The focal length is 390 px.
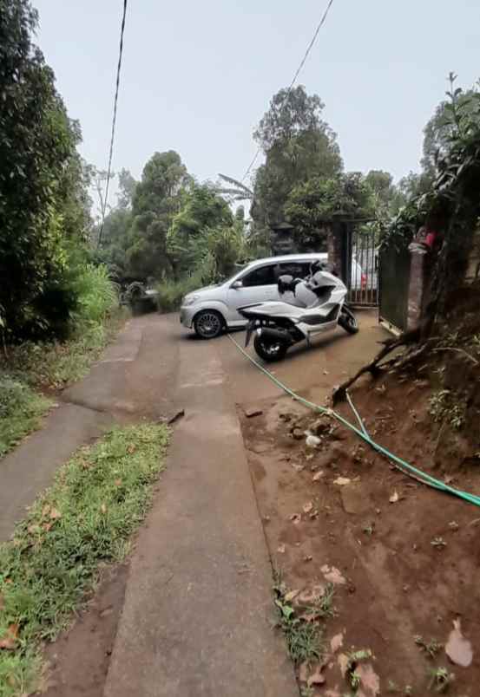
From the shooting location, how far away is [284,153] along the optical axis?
1678cm

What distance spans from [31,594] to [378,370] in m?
3.31

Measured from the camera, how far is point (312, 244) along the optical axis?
12.1 meters

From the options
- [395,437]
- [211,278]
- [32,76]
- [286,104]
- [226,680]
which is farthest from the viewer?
[286,104]

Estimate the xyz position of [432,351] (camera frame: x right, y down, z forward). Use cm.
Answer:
(165, 3, 333)

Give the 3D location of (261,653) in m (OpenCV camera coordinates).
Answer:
(0.09, 1.30, 1.66)

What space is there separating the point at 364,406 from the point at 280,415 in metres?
0.87

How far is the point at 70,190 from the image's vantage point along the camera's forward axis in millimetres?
8023

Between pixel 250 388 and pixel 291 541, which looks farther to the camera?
pixel 250 388

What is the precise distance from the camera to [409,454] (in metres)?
2.74

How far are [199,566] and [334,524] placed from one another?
85cm

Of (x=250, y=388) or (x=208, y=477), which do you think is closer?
(x=208, y=477)

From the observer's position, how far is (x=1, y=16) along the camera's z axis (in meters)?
4.29

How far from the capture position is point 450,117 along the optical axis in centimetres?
356

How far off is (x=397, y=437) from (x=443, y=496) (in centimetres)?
71

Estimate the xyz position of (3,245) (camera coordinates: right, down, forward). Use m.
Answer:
(-2.99, -1.30, 4.93)

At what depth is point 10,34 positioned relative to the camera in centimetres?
441

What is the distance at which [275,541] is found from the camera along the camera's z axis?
7.61ft

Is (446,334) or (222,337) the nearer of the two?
(446,334)

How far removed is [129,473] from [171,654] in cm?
156

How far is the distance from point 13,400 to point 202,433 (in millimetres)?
2283

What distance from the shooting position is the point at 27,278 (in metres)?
5.50

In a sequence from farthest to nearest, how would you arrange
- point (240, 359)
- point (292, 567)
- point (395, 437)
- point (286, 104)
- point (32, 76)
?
1. point (286, 104)
2. point (240, 359)
3. point (32, 76)
4. point (395, 437)
5. point (292, 567)
